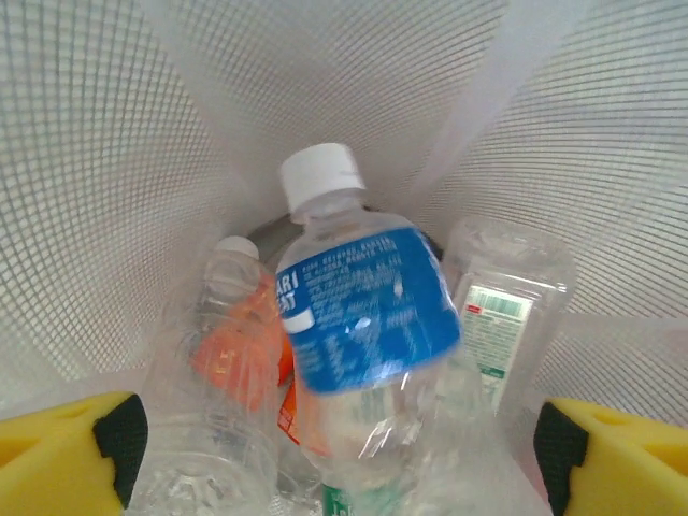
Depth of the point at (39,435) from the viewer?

7.0 cm.

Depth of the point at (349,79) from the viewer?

16.2 cm.

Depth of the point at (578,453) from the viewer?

7.8 cm.

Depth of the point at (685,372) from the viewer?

16.3 cm.

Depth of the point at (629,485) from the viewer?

6.6 cm.

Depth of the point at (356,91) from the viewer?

17.1 cm.

